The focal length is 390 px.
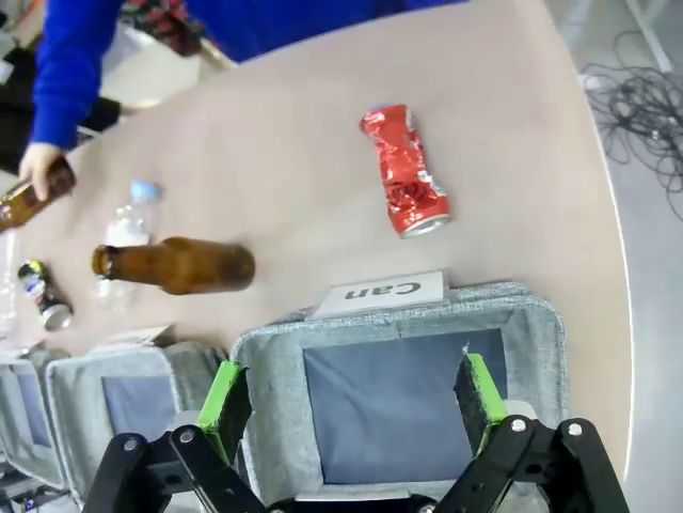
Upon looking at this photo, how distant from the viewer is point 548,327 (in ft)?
0.911

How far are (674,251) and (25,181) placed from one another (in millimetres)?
1579

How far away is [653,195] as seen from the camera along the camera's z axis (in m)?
0.944

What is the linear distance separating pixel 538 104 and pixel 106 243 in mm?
586

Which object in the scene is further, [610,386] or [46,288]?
[46,288]

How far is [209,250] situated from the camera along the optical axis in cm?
35.3

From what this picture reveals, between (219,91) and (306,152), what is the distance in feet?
0.518

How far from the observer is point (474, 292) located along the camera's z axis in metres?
0.307

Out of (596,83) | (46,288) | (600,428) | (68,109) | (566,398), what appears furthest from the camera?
(596,83)

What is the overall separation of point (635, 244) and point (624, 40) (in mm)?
756

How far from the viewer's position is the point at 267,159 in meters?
0.426

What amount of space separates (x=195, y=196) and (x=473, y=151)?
0.326 metres

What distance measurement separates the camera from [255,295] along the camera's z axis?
1.398 feet

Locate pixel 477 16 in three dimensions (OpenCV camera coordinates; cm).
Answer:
(15.5, -28.1, 36.1)

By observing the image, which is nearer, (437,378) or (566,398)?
(566,398)

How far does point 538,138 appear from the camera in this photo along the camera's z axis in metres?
0.347

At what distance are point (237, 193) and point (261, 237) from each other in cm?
6.2

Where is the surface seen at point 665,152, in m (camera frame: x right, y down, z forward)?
(1.075, -0.369, 0.927)

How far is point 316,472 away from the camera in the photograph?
388 mm

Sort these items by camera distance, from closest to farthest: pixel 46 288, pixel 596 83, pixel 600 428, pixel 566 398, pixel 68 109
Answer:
pixel 566 398, pixel 600 428, pixel 68 109, pixel 46 288, pixel 596 83

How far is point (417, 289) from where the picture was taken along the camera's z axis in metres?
0.342

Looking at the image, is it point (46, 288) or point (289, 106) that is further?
point (46, 288)

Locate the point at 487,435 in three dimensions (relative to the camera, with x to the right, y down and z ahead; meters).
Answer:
(0.042, 0.049, 0.098)
